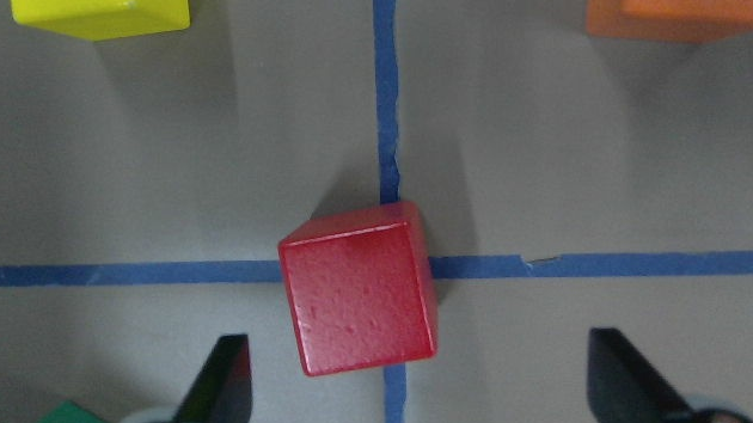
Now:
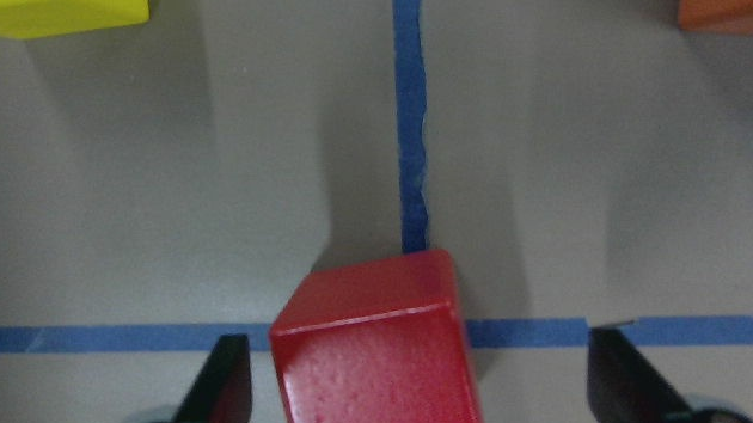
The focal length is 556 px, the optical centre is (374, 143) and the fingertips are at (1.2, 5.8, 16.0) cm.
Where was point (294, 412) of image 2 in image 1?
[296, 304]
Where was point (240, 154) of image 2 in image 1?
[257, 129]
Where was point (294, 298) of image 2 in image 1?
[297, 230]
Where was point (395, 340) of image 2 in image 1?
[368, 249]
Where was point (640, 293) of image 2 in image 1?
[561, 236]
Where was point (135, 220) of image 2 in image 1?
[175, 180]
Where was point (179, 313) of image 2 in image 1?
[208, 253]
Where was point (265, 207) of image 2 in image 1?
[276, 169]
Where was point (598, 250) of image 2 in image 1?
[528, 202]
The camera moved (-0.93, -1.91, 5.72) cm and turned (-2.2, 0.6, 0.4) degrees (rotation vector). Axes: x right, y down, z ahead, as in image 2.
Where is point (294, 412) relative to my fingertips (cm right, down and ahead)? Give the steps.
Same point in image 1: (296, 304)
Lens distortion: small
With the camera's turn undone = (296, 304) rotated by (2.2, -0.6, -0.4) degrees = (292, 282)
Disparity in y = 282 - 412 = -130 px
Pixels from centre = 282 - 143 = 139 px
Depth = (focal length * move down - pixels from centre * move ahead) / disparity = (556 * (-1.91) - 139 * 5.72) / (-130) = (-1061.96 - 795.08) / (-130) = -1857.04 / (-130) = 14.3 cm
Right of the camera = (x - centre x) * depth / focal length = (294 - 374) * 14.3 / 556 = -2.1 cm
Down from the camera = (y - centre y) * depth / focal length = (412 - 143) * 14.3 / 556 = 6.9 cm
From the fingertips = (right, down, depth) - fingertips = (-2.1, 6.9, 14.3) - (1.2, 5.8, 16.0) = (-3.3, 1.1, -1.7) cm
Between the fingers? maybe
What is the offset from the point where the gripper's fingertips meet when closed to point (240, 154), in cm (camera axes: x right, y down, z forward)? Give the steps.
Same point in image 1: (257, 129)
Lens distortion: small
With the camera's turn undone = (257, 129) rotated by (2.2, -0.6, -0.4) degrees = (251, 108)
Disparity in y = 108 - 154 = -46 px
Pixels from centre = 108 - 143 = -35 px
Depth = (focal length * move down - pixels from centre * move ahead) / disparity = (556 * (-1.91) - (-35) * 5.72) / (-46) = (-1061.96 - (-200.2)) / (-46) = -861.76 / (-46) = 18.7 cm
Right of the camera = (x - centre x) * depth / focal length = (240 - 374) * 18.7 / 556 = -4.5 cm
Down from the camera = (y - centre y) * depth / focal length = (154 - 143) * 18.7 / 556 = 0.4 cm
From the fingertips = (right, down, depth) - fingertips = (-4.5, 0.4, 18.7) - (1.2, 5.8, 16.0) = (-5.7, -5.4, 2.7) cm
Between the fingers? no
